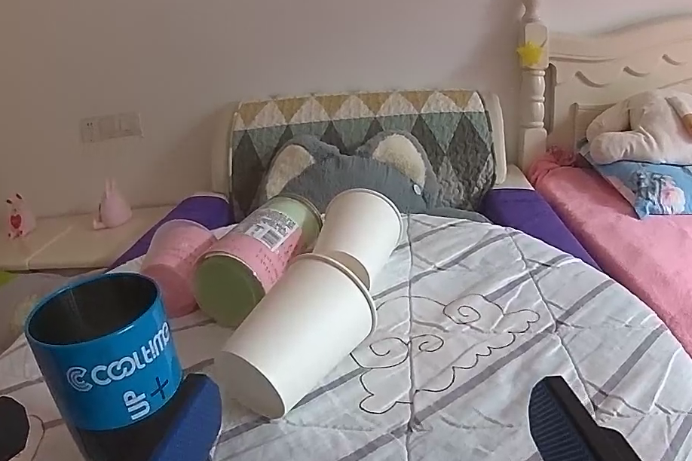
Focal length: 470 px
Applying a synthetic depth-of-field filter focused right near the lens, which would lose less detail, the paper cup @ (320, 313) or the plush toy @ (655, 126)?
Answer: The paper cup.
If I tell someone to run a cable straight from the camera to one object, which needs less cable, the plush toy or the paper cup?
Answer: The paper cup.
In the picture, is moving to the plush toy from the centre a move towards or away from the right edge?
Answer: Towards.
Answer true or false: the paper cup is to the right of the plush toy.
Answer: False.
